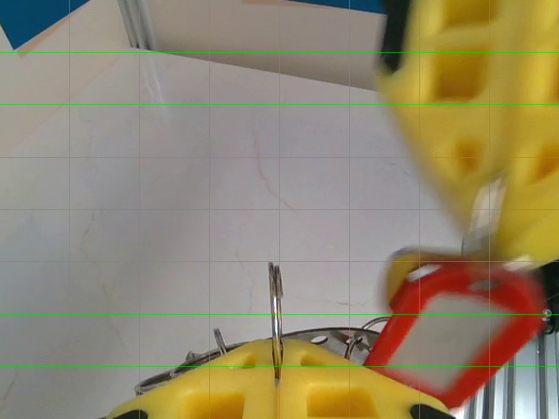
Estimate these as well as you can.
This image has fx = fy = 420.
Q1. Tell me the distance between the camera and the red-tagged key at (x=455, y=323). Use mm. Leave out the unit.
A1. 72

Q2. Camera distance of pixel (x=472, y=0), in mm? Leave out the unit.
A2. 75

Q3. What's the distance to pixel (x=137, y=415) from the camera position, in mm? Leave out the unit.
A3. 64

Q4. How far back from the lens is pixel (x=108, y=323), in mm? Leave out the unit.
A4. 479

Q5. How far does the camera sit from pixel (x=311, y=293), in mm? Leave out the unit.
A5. 500

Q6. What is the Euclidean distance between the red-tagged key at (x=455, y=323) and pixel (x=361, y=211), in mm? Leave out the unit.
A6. 515

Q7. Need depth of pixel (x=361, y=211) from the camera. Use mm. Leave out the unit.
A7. 580

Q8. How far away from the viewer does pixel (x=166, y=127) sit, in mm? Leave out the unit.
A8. 712

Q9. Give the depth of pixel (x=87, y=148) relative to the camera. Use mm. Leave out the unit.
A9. 680

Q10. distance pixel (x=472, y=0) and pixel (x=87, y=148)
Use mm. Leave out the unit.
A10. 700

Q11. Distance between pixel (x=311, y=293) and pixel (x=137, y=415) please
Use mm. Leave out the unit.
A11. 445

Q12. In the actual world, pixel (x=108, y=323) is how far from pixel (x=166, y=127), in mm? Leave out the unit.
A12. 357

